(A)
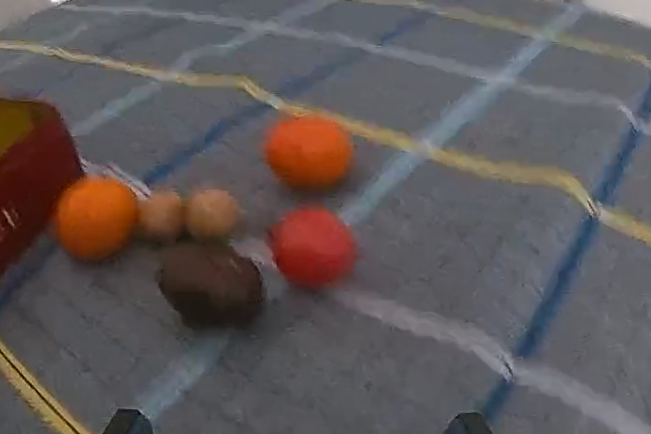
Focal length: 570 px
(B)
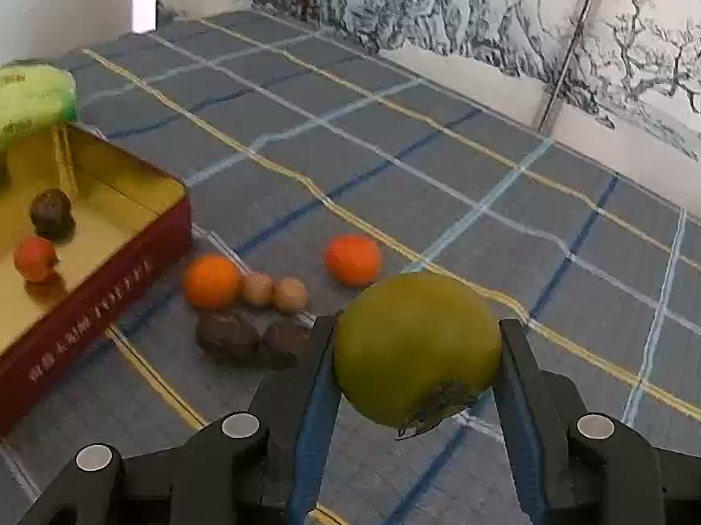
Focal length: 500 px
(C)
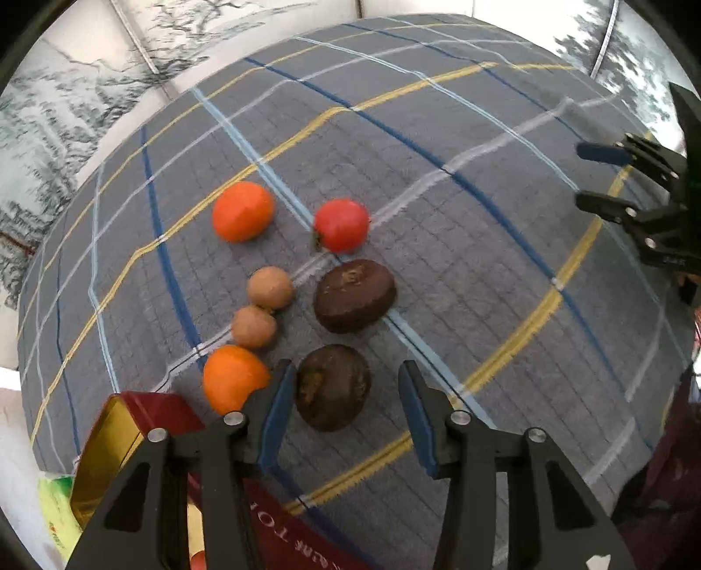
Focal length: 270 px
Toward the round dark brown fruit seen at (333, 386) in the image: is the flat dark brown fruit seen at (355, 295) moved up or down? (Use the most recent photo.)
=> down
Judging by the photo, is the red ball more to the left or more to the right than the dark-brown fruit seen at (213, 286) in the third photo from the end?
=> right
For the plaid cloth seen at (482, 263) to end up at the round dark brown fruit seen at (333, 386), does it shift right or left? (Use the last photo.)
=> left
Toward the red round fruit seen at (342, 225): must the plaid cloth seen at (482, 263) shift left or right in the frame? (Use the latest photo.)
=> left
